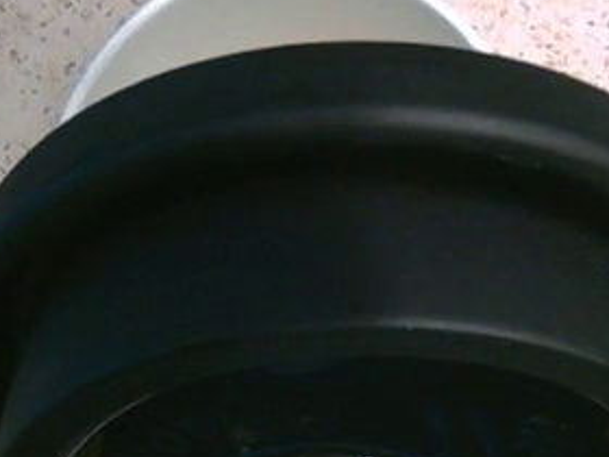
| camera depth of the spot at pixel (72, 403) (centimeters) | 6.8 |
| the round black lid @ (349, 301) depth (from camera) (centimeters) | 6.2 |
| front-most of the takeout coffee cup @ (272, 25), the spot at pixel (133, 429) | spot at pixel (133, 429) |
